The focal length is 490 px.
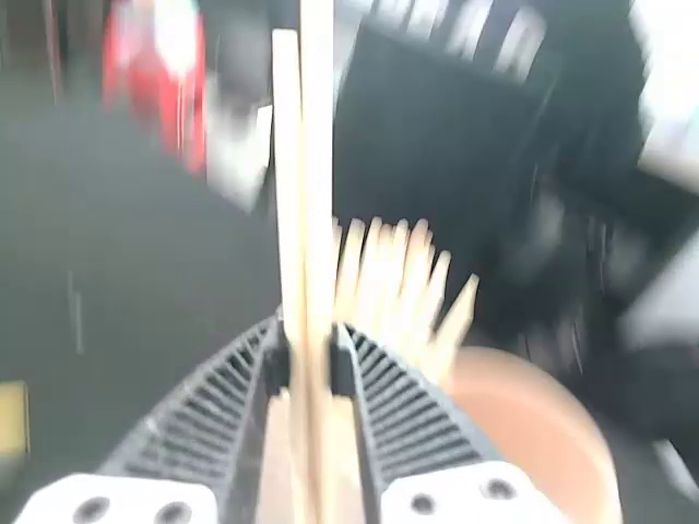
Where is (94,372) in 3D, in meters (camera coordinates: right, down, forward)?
(-0.185, 0.088, 0.371)

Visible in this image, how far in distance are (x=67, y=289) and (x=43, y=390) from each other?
0.106 m

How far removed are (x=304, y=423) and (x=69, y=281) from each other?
383 millimetres

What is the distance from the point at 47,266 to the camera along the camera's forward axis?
0.449 meters

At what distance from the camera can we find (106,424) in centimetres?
34.2

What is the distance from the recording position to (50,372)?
36.3cm

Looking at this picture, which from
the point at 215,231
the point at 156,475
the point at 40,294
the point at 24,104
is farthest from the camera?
the point at 24,104

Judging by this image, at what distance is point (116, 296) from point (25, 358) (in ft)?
0.288

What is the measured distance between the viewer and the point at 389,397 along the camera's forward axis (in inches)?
3.83

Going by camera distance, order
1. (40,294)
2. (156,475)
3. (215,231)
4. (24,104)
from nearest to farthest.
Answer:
(156,475)
(40,294)
(215,231)
(24,104)

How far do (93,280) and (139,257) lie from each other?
0.167ft

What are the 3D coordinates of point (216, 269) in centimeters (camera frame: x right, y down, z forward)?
(-12.6, 1.4, 49.5)

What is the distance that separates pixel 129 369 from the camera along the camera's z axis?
1.244ft

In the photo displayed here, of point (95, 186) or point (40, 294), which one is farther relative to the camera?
point (95, 186)

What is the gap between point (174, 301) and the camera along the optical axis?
44.5 cm

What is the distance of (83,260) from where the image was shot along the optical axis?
0.466 metres

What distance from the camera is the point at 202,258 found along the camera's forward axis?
0.504 m

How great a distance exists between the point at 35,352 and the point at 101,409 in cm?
7.5

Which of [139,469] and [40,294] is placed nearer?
[139,469]

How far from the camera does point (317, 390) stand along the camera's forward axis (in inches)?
5.22

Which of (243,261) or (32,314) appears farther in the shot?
(243,261)

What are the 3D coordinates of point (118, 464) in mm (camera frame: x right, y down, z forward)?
(-35, 33, 78)
